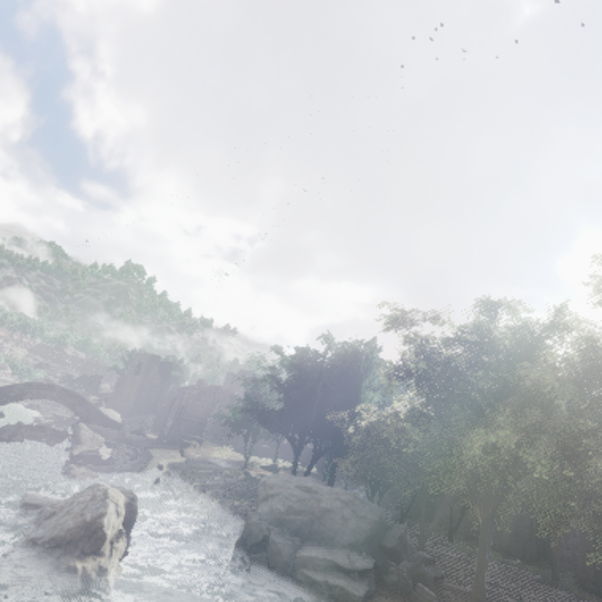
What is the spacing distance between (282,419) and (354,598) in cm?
1812

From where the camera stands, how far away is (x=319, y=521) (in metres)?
26.3

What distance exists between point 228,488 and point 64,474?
11.9 metres

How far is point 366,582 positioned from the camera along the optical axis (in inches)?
863

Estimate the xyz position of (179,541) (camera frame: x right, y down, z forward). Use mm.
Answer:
(-5844, 12188, 28521)

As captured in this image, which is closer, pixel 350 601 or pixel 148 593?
pixel 350 601

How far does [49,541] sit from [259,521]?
9327mm

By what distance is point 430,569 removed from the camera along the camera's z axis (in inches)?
912

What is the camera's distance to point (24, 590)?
18.2 meters

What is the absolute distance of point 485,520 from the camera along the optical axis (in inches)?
772

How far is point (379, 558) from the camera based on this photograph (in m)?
24.9

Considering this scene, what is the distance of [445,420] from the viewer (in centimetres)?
2100

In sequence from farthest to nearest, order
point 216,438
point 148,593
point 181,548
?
point 216,438, point 181,548, point 148,593

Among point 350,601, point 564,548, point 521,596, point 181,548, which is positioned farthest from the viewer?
point 564,548

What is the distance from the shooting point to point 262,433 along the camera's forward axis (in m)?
49.5

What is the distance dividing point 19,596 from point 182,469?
29.3 m

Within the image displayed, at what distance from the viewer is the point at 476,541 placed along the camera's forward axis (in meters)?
38.0

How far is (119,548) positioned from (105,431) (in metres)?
41.7

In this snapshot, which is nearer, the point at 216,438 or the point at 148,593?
the point at 148,593

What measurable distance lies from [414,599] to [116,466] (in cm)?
3385

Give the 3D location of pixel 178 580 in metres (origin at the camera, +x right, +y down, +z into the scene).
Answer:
(-4.82, 11.59, 23.43)

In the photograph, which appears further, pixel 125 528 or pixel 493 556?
pixel 493 556

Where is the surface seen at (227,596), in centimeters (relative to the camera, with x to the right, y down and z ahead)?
(-262, 1155, 2185)
